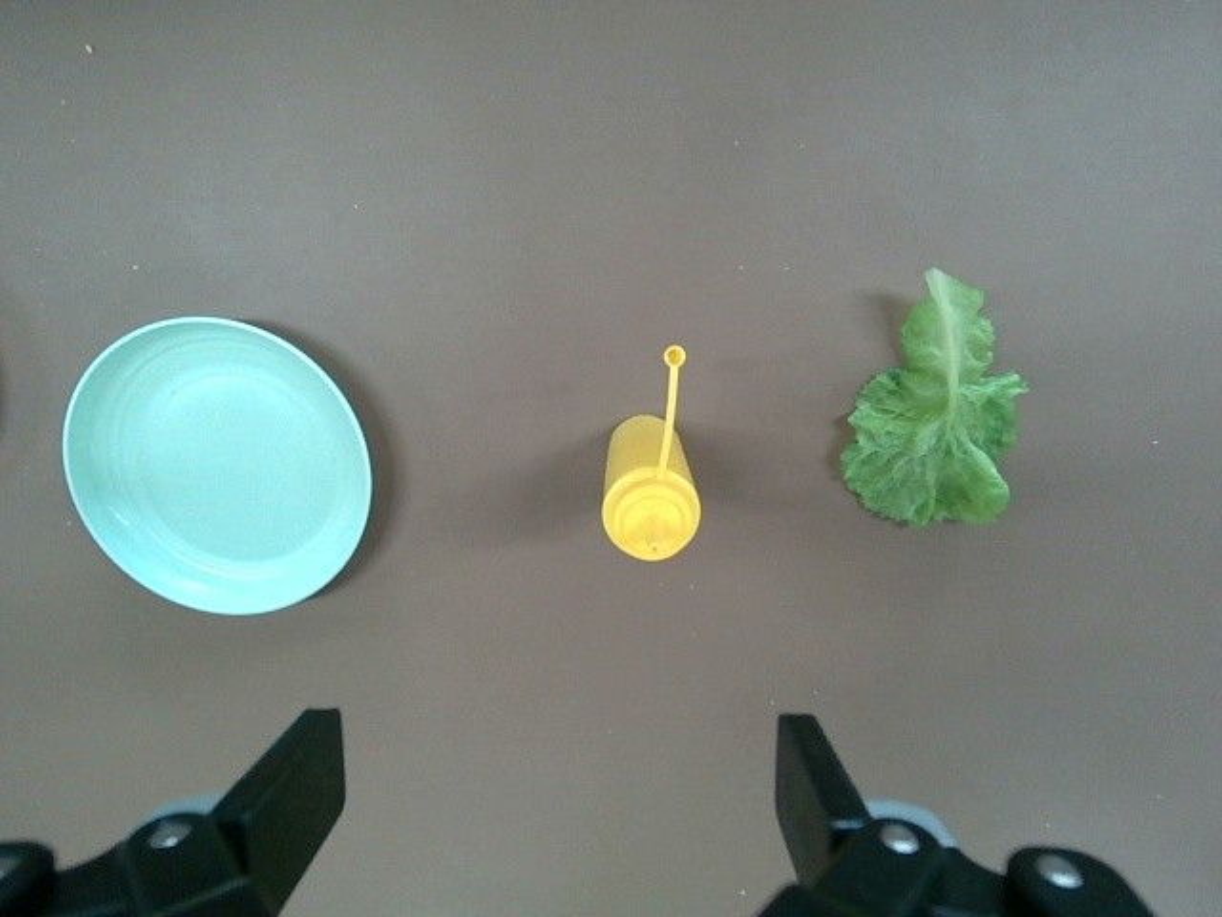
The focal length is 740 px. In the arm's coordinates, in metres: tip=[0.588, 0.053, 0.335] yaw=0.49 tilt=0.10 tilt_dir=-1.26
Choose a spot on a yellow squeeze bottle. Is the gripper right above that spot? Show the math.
Yellow squeeze bottle: pixel (652, 501)
Spot straight below the gripper: (600, 466)
Offset right in the image ≈ 0.026 m
Offset up in the image ≈ 0.003 m
Image right, in the arm's axes = (cos(yaw), sin(yaw)) = (cos(0.49), sin(0.49)) = (0.882, 0.471)
Image up, in the arm's axes = (-sin(yaw), cos(yaw)) = (-0.471, 0.882)
Move = offset right · image right + offset up · image up = 0.026 · (0.882, 0.471) + 0.003 · (-0.471, 0.882) = (0.022, 0.015) m
Target = tip + move = (0.588, 0.053) + (0.022, 0.015) = (0.610, 0.068) m
Length of the move = √(0.022² + 0.015²) = 0.027 m
Lined up (within 0.02 m)? 0.027 ≥ 0.02, so no
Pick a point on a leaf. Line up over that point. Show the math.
Leaf: pixel (936, 428)
Spot straight below the gripper: (600, 466)
Offset right in the image ≈ 0.213 m
Offset up in the image ≈ 0.012 m
Image right, in the arm's axes = (cos(yaw), sin(yaw)) = (cos(0.49), sin(0.49)) = (0.882, 0.471)
Image up, in the arm's axes = (-sin(yaw), cos(yaw)) = (-0.471, 0.882)
Move = offset right · image right + offset up · image up = 0.213 · (0.882, 0.471) + 0.012 · (-0.471, 0.882) = (0.182, 0.111) m
Target = tip + move = (0.588, 0.053) + (0.182, 0.111) = (0.770, 0.164) m
Length of the move = √(0.182² + 0.111²) = 0.213 m
Already lined up (within 0.02 m)? 0.213 ≥ 0.02, so no
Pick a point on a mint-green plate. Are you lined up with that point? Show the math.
Mint-green plate: pixel (218, 453)
Spot straight below the gripper: (600, 466)
Offset right in the image ≈ -0.256 m
Offset up in the image ≈ -0.003 m
Image right, in the arm's axes = (cos(yaw), sin(yaw)) = (cos(0.49), sin(0.49)) = (0.882, 0.471)
Image up, in the arm's axes = (-sin(yaw), cos(yaw)) = (-0.471, 0.882)
Move = offset right · image right + offset up · image up = -0.256 · (0.882, 0.471) + (-0.003) · (-0.471, 0.882) = (-0.224, -0.123) m
Target = tip + move = (0.588, 0.053) + (-0.224, -0.123) = (0.364, -0.070) m
Length of the move = √((-0.224)² + (-0.123)²) = 0.256 m
Lined up (within 0.02 m)? 0.256 ≥ 0.02, so no
